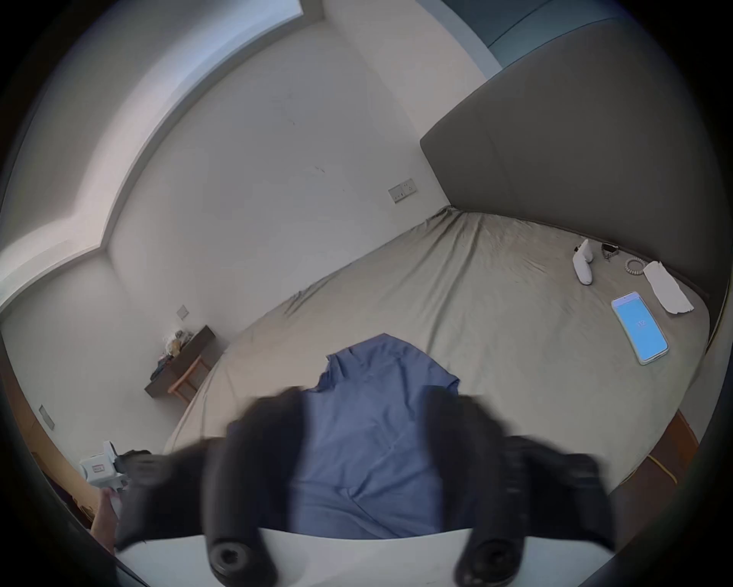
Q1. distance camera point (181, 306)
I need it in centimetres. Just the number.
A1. 156.7

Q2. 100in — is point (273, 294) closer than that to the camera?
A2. Yes

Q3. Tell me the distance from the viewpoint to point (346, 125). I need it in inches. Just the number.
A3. 43.7

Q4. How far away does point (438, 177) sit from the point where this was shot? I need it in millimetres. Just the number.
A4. 1196

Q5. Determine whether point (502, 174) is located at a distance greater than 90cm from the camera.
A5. No

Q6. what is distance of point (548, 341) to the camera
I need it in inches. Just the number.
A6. 11.2

